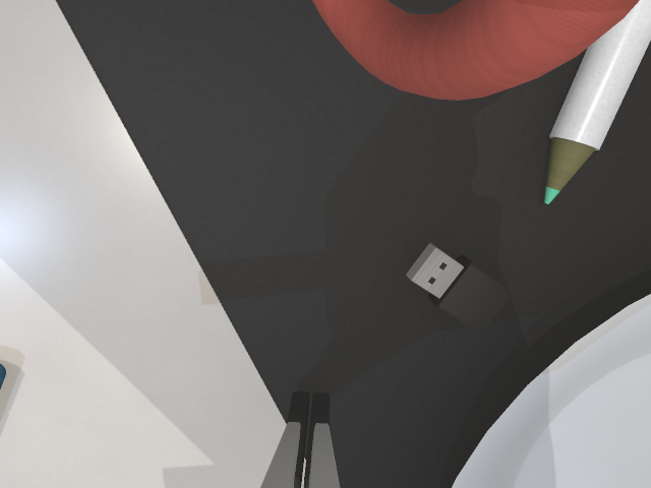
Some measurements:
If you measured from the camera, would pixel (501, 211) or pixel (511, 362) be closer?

Pixel (501, 211)

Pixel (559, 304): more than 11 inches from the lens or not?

No

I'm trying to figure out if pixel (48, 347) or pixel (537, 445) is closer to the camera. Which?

Pixel (48, 347)

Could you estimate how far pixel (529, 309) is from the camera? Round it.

6 inches

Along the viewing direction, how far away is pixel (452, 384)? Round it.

6 inches

